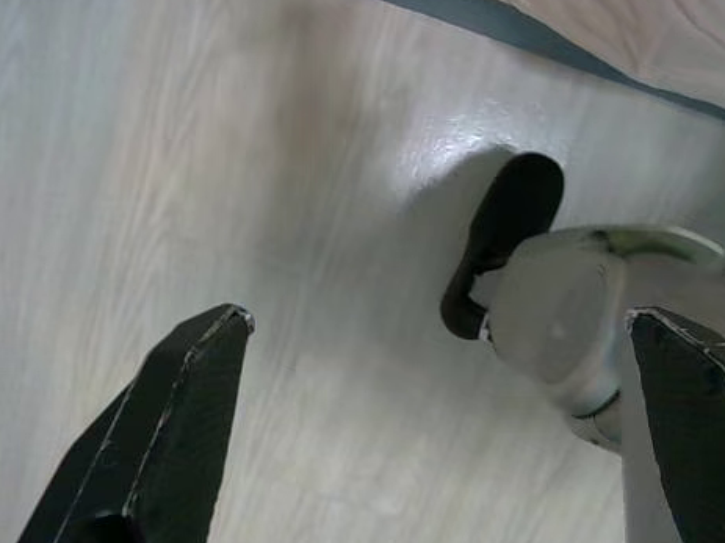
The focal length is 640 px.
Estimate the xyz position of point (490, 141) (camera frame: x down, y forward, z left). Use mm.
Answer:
(-124, 598, -122)

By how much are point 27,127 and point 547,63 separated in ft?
1.70

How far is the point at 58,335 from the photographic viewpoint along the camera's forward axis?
0.69 m

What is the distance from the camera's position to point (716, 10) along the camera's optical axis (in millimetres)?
279

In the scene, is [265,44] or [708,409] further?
[265,44]

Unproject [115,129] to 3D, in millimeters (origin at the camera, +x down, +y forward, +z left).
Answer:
(-141, 640, 244)

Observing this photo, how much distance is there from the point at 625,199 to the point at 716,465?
0.57 meters

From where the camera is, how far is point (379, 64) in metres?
0.59

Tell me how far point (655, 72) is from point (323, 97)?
1.086ft

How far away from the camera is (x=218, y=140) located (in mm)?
626

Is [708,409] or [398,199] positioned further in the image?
[398,199]

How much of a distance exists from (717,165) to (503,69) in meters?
0.23

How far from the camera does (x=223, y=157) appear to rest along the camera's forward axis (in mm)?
629

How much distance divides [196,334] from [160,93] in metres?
0.59

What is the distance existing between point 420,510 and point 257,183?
0.39 metres

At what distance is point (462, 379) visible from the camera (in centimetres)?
66.1

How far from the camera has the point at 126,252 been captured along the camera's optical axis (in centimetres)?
66.0

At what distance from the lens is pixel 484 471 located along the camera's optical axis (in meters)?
0.68

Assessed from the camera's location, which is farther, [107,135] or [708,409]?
[107,135]

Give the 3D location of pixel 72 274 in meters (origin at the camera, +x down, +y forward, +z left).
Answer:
(0.003, 0.673, 0.298)

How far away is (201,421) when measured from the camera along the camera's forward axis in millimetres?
88
